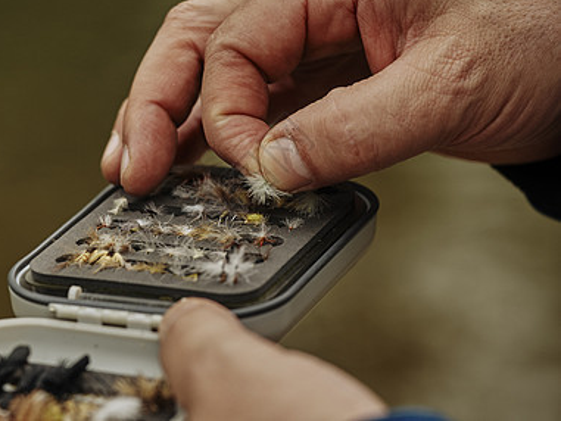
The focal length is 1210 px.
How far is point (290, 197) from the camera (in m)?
0.414
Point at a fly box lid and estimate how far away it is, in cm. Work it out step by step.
Pixel: (198, 249)
Endpoints: (9, 273), (371, 231)
Size in the image = √((371 - 9)² + (273 - 231)²) = 364 px
True size ≈ 11.5 cm
Depth = focal length × true size / size in the image = 1210 × 11.5 / 364 = 38.2 cm
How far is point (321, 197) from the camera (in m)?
0.413
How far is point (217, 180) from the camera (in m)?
0.433
